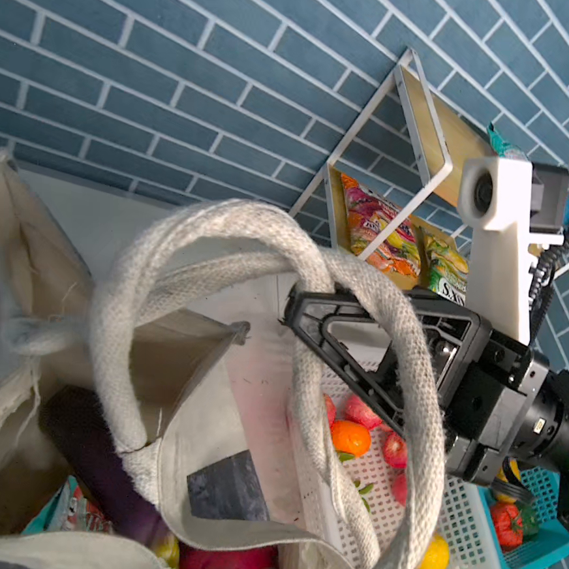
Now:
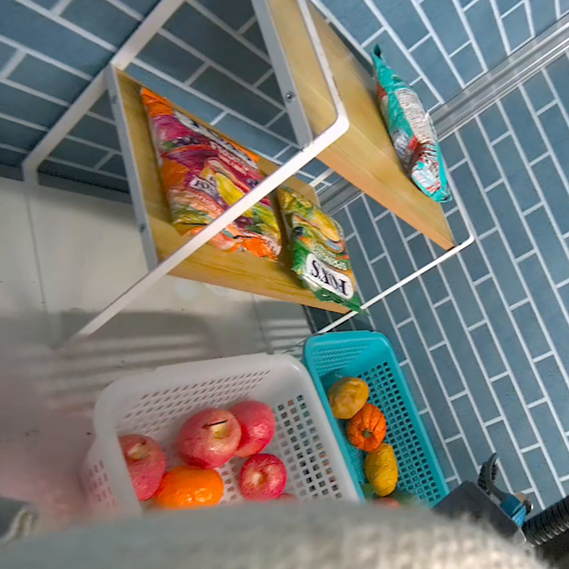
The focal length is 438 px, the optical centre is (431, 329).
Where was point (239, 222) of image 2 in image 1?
[391, 249]
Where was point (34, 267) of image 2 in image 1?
[275, 288]
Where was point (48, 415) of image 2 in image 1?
[274, 374]
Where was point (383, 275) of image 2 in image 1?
hidden
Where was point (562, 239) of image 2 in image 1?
out of view
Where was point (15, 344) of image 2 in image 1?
[262, 329]
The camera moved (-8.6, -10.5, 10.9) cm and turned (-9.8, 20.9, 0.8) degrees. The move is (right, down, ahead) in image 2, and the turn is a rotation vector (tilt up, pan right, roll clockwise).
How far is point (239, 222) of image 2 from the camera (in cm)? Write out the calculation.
Match in image 1: (391, 249)
Lens distortion: small, but non-square pixels can throw off triangulation
Estimated depth: about 41.5 cm
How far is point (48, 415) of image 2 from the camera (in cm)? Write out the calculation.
Match in image 1: (274, 374)
Lens distortion: small, but non-square pixels can throw off triangulation
Estimated depth: about 40.0 cm
